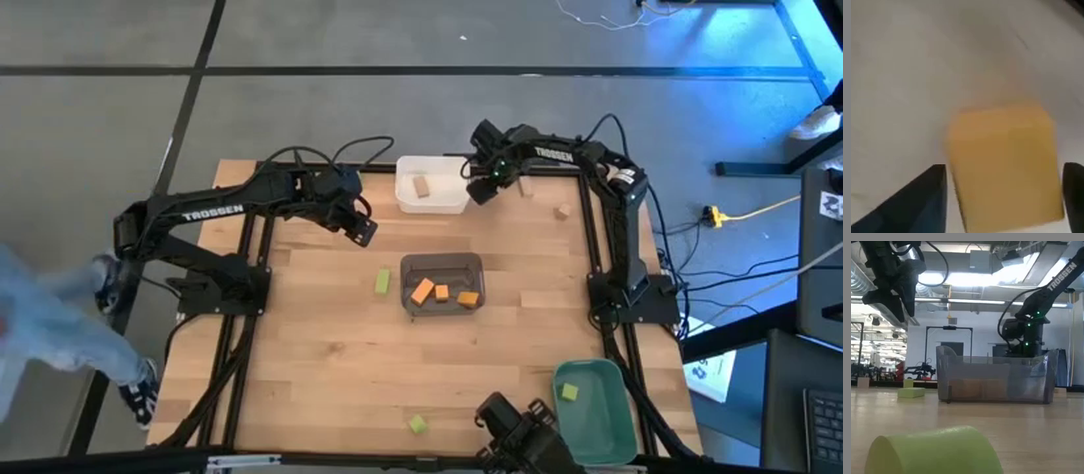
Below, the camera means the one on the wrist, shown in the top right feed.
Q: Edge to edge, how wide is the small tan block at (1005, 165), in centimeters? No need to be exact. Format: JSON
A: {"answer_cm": 3}
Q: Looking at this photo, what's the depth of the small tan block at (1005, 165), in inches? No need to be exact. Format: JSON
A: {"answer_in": 4}
